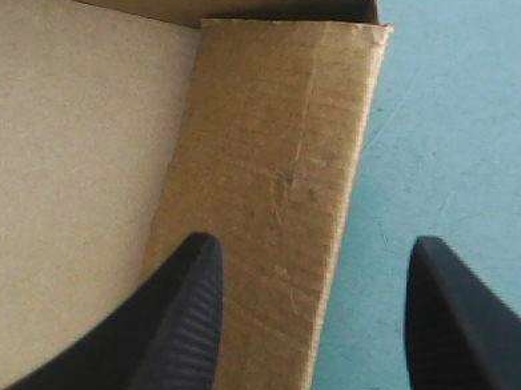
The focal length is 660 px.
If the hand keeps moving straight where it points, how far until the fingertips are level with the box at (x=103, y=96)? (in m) ~0.158 m
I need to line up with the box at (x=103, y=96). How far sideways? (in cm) Left by 8.8 cm
